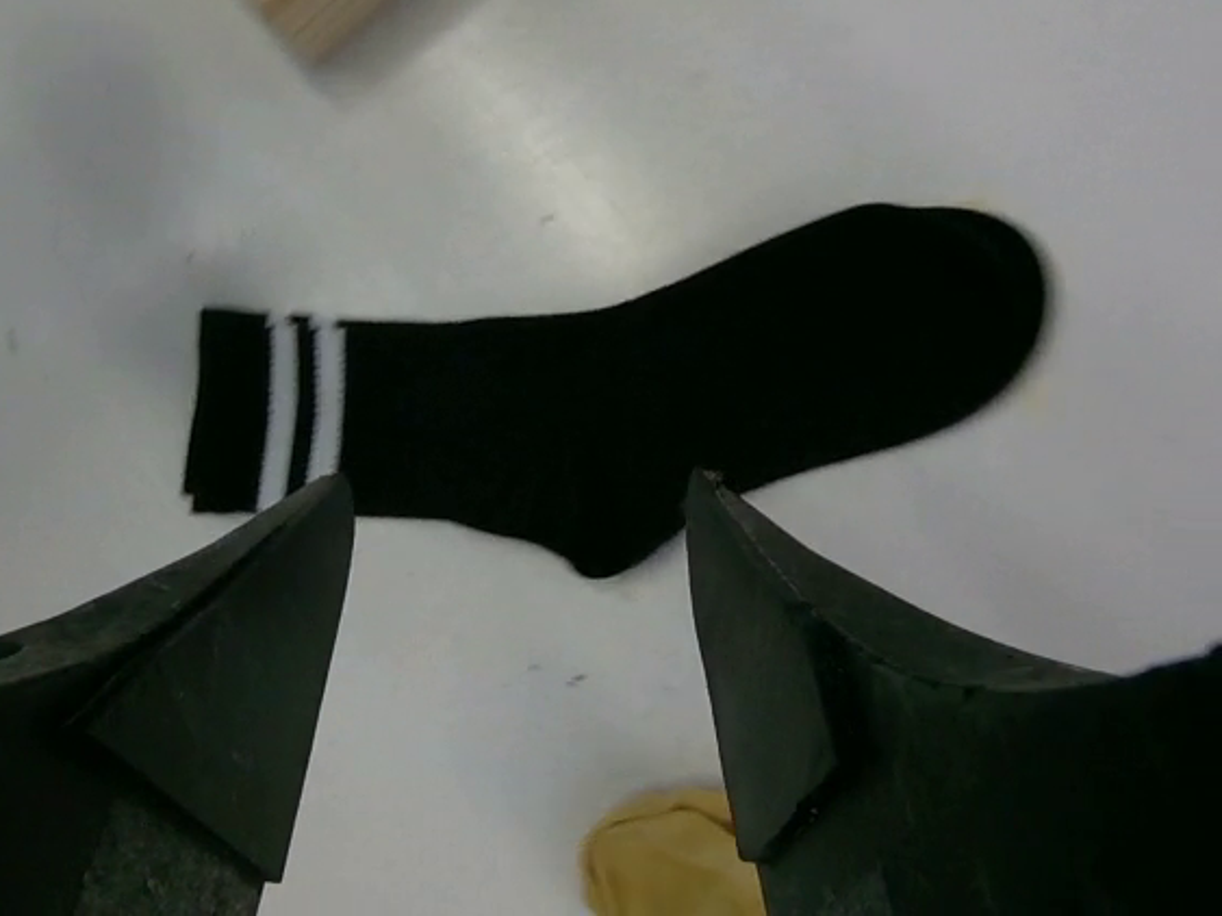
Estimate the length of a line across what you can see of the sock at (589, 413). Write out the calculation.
True span ≈ 31.2 cm
Edges: (188, 477), (1034, 343)
Span in the image = √((1034 − 188)² + (477 − 343)²) = 857 px
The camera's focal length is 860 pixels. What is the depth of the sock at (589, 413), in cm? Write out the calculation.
Depth = focal length × true span ÷ span in the image = 860 × 31.2 ÷ 857 = 31.3 cm
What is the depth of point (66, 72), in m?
0.346
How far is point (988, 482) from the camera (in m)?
0.298
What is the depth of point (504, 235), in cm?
32.2
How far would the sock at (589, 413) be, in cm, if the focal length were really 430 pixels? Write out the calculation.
Depth = focal length × true span ÷ span in the image = 430 × 31.2 ÷ 857 = 15.7 cm
